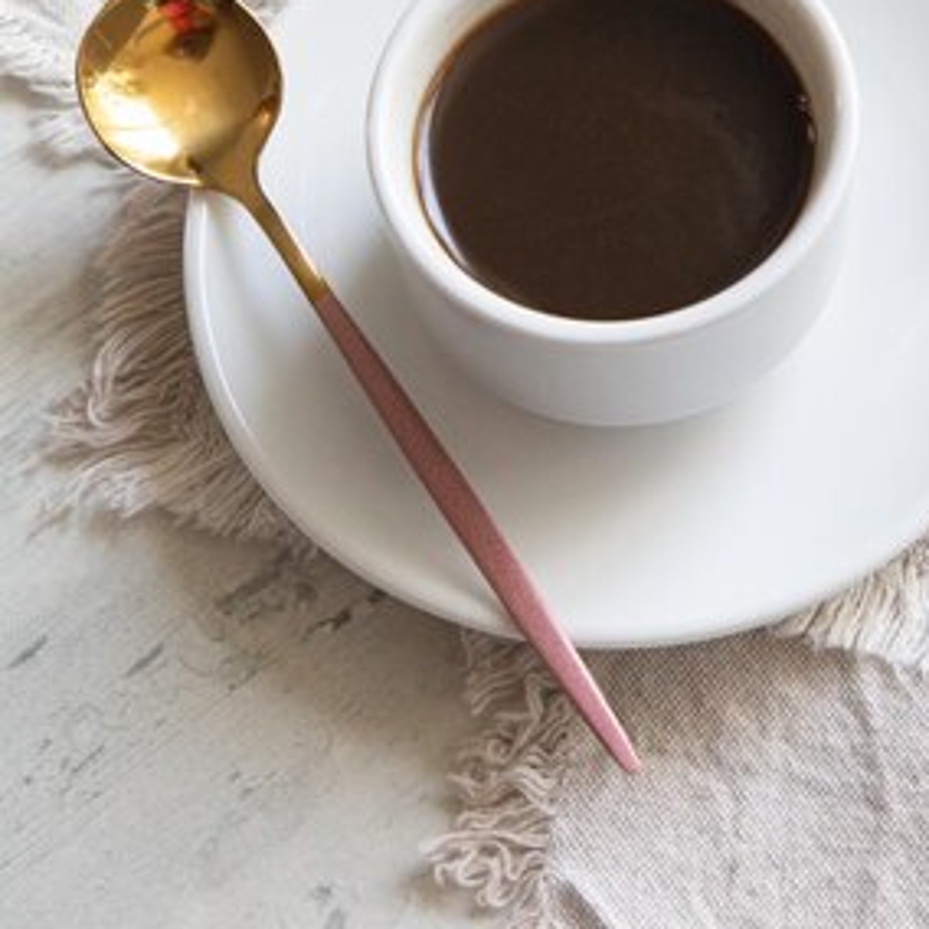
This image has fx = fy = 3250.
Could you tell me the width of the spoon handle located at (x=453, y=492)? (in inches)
0.2 inches
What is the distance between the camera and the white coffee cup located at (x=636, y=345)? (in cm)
49.0 centimetres
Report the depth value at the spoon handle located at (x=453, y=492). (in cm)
51.5 centimetres
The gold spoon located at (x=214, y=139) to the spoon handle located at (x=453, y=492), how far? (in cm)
7.5 centimetres
